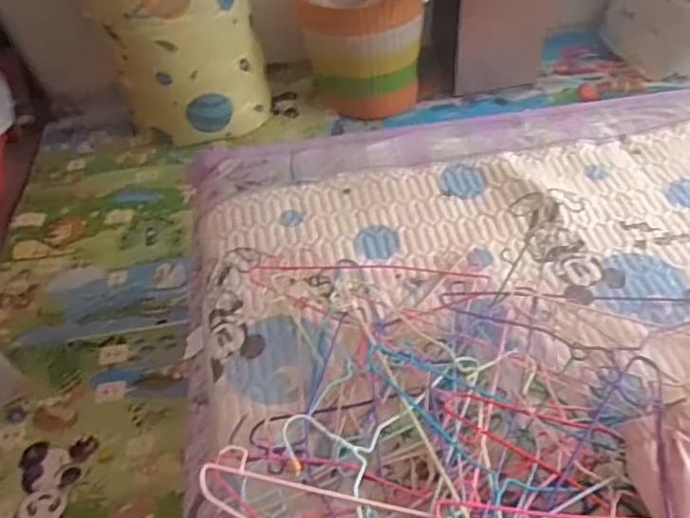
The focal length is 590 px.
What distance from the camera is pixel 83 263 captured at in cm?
160.9

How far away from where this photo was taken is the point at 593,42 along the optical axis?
2051 millimetres

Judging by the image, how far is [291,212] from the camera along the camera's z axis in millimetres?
1058

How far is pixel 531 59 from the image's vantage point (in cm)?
192.6

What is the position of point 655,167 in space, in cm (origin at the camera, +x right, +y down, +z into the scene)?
(58.7, -17.2, 109.9)

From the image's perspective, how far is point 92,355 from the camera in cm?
139.3

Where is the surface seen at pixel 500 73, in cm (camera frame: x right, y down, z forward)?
(51.3, -60.8, 194.1)

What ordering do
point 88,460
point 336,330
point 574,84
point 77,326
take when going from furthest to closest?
point 574,84, point 77,326, point 88,460, point 336,330

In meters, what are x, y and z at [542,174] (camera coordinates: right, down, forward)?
(0.366, -0.156, 1.084)

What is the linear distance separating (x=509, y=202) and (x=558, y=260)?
0.144m

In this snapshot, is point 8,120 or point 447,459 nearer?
point 447,459

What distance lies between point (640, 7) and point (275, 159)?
1551 mm

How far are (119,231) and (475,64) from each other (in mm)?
1212

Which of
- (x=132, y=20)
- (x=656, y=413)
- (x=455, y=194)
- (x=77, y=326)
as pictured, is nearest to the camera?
(x=656, y=413)

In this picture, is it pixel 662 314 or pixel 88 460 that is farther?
pixel 88 460

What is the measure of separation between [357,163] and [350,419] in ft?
1.712

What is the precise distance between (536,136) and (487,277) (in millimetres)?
391

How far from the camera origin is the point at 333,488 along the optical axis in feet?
2.364

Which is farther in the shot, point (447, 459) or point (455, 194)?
point (455, 194)

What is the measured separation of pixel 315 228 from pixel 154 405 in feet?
2.038

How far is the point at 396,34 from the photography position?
1.814m

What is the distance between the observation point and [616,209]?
1.033 meters

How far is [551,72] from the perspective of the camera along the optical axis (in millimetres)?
2005
